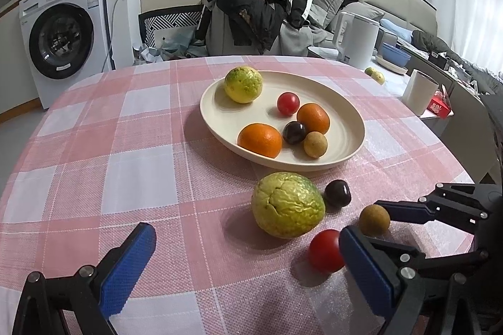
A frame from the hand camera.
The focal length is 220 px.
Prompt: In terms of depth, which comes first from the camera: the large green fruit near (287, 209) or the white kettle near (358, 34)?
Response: The large green fruit.

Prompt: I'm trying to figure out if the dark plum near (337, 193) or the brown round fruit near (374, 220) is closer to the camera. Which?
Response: The brown round fruit.

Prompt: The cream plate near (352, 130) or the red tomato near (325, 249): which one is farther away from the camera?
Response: The cream plate.

